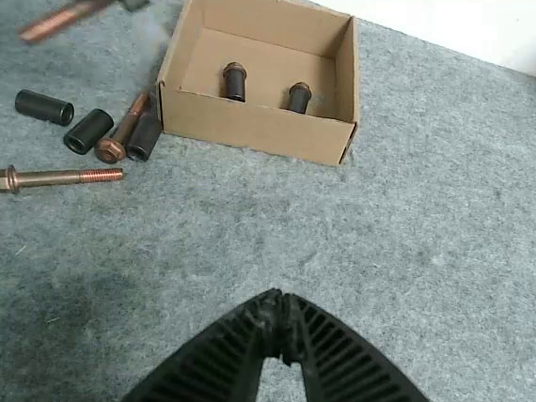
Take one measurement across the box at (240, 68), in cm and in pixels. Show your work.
True size: about 15.0 cm
Edges: (167, 54), (358, 91)
Size in the image = sqrt((358 - 167)^2 + (91 - 54)^2) = 195 px
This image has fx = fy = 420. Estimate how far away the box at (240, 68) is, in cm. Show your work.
Depth = focal length * true size / size in the image = 420 * 15.0 / 195 = 32.3 cm
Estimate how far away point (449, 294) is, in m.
0.322
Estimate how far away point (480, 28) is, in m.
0.504
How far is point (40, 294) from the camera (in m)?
0.250
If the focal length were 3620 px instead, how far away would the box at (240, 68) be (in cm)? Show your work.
Depth = focal length * true size / size in the image = 3620 * 15.0 / 195 = 278.5 cm
